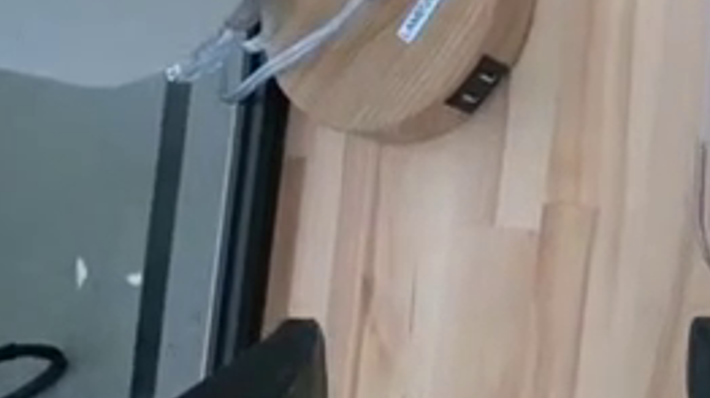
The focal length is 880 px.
- Depth to the point at <632, 131>, please. A rough figure will do.
- 36 cm
- Estimate the distance that separates the point at <155, 263> and the point at <475, 9>. A rough figure will do.
- 163 cm
- depth of the point at <331, 71>
A rough figure will do.
- 42 cm
- The point at <155, 263>: how much farther than the point at <475, 9>? A rough figure will do.
- 154 cm
- If you stretched a string from the point at <483, 242> straight to the point at <632, 131>, how long would it be? A rough figure will do.
- 8 cm
- What's the camera's distance to the point at <548, 242>? A rough figure will do.
- 38 cm
- So how far away from us is the point at <483, 242> in this picture? A rough figure will do.
- 40 cm
- So how far away from us is the point at <107, 345> in this picture? A rough figure will do.
- 199 cm
